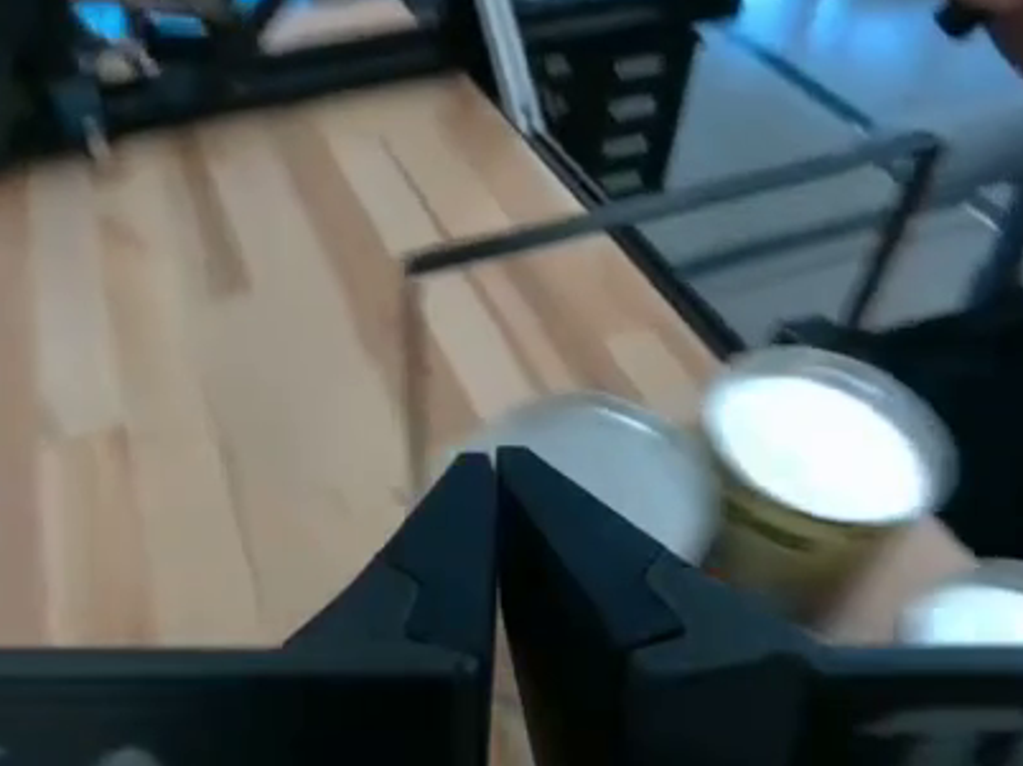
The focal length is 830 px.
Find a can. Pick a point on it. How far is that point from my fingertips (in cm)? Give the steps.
Where the fingertips would meet: at (489, 485), depth ≈ 11.0 cm
Can: at (830, 446), depth ≈ 24.0 cm
Ahead = object depth − fingertip depth = 24.0 − 11.0 = 13.0 cm
Right of the fingertips ≈ 11.2 cm
Down from the fingertips ≈ 1.2 cm
Straight-line distance = √(ahead² + right² + down²) = √(13.0² + 11.2² + 1.2²) = 17.2 cm
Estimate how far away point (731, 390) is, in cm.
25.9
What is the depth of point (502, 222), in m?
0.554
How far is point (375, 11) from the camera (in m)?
0.758
